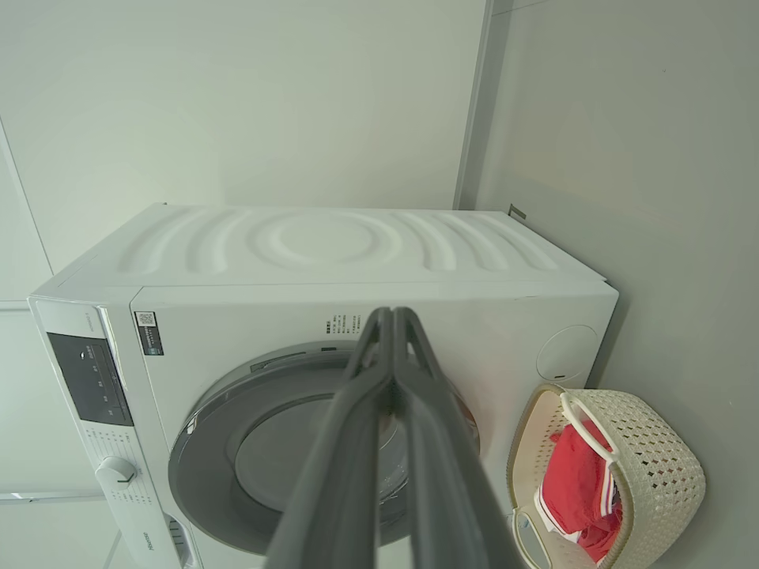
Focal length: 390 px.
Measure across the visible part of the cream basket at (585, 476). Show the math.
Physical size ≈ 28.2 cm
Edge pixels: (507, 476), (704, 476)
Size in the image = 704 - 507 = 197 px
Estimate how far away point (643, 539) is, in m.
0.43
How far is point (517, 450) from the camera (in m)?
0.65
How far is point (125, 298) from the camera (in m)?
0.49
